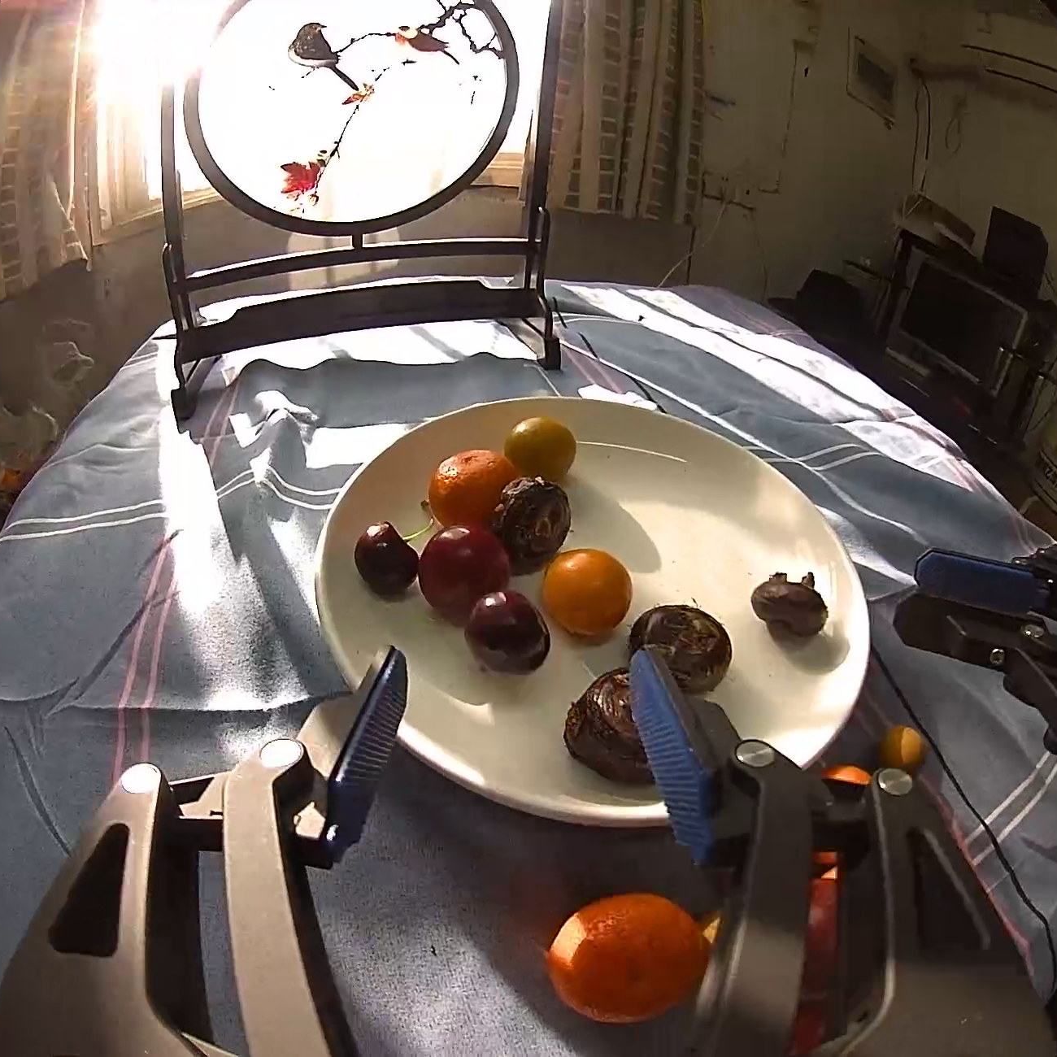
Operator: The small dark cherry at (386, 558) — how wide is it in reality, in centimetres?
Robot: About 3.1 centimetres, judging by the image.
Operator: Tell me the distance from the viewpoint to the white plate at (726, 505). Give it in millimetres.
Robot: Its depth is about 281 millimetres.
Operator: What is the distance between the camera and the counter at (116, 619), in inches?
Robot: That's 7.6 inches.
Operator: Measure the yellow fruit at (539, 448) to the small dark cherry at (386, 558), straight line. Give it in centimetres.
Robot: About 10.9 centimetres, straight-line.
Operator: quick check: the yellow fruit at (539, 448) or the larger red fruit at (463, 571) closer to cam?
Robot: The larger red fruit is nearer.
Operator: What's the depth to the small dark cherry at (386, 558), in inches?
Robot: 8.1 inches.
